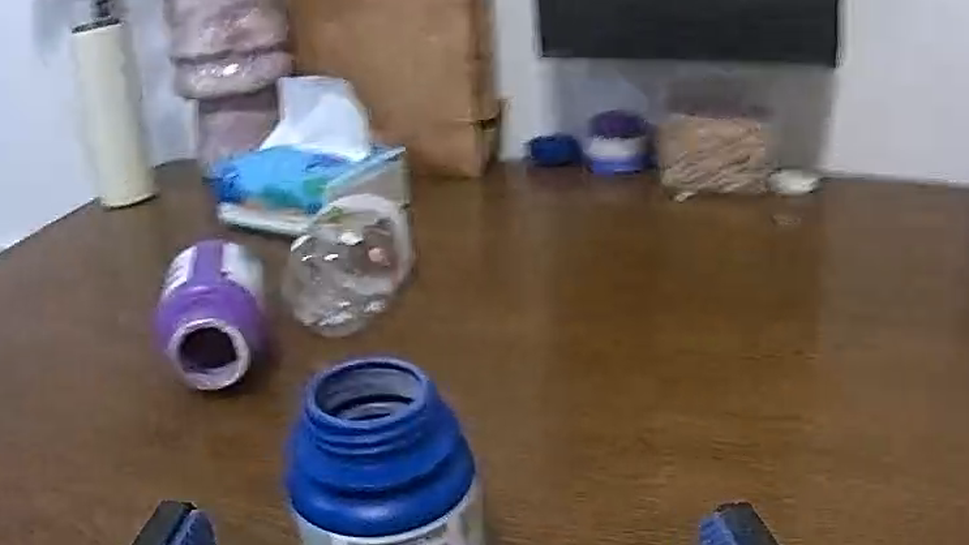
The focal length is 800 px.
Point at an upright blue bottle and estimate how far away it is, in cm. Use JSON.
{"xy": [387, 520], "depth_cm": 23.0}
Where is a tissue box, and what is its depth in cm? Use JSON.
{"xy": [313, 175], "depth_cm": 61.0}
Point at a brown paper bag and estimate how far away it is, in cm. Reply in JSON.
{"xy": [391, 38], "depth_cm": 72.8}
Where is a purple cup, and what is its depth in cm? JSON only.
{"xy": [209, 318], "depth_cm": 40.3}
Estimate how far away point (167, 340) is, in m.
0.40
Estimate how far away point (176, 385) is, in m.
0.44
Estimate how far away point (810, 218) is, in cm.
59.8
